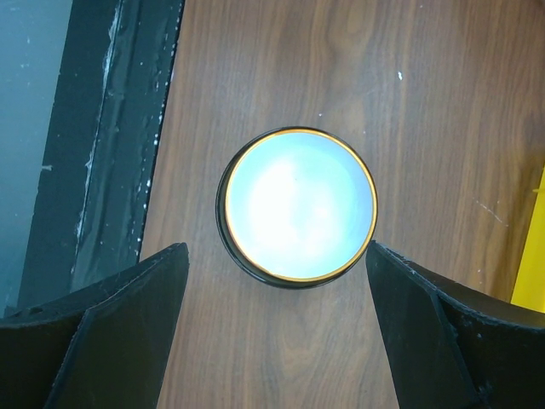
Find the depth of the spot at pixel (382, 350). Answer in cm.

32.8

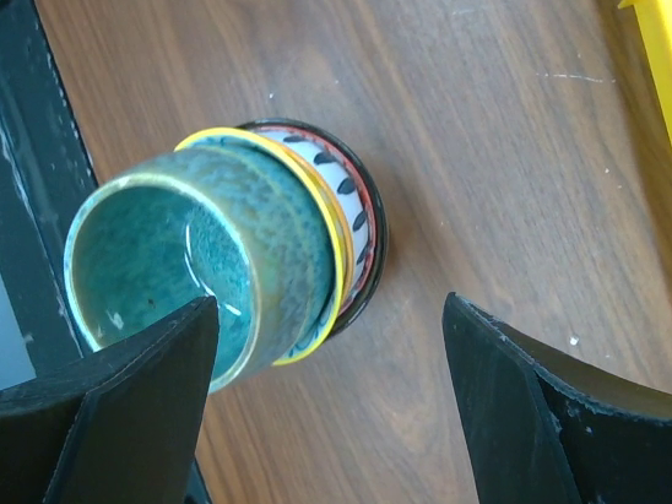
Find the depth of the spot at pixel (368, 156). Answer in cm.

31.8

